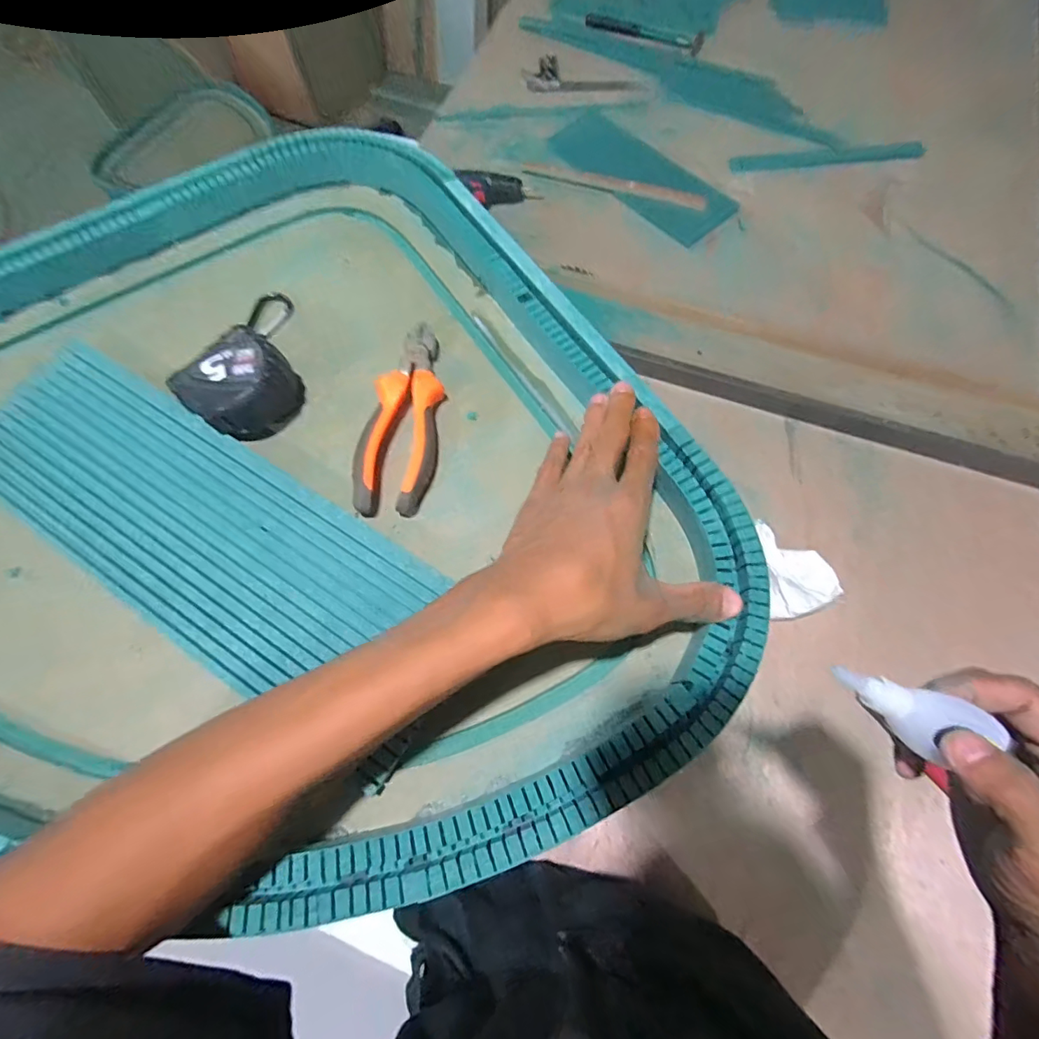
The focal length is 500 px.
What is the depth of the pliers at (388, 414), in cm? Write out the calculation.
Edges: (425, 323), (400, 516)
Real span across the view ≈ 14.2 cm
Span in the image = √((425 − 400)² + (516 − 323)²) = 195 px
Depth = focal length × real span ÷ span in the image = 500 × 14.2 ÷ 195 = 36.4 cm
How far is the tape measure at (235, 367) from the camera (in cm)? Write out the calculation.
Edges: (182, 406), (294, 307)
Real span across the view ≈ 11.2 cm
Span in the image = √((294 − 182)² + (406 − 307)²) = 149 px
Depth = focal length × real span ÷ span in the image = 500 × 11.2 ÷ 149 = 37.6 cm
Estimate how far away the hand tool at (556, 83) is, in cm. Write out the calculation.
Edges: (526, 83), (640, 83)
Real span across the view ≈ 25.7 cm
Span in the image = 640 − 526 = 114 px
Depth = focal length × real span ÷ span in the image = 500 × 25.7 ÷ 114 = 112.7 cm
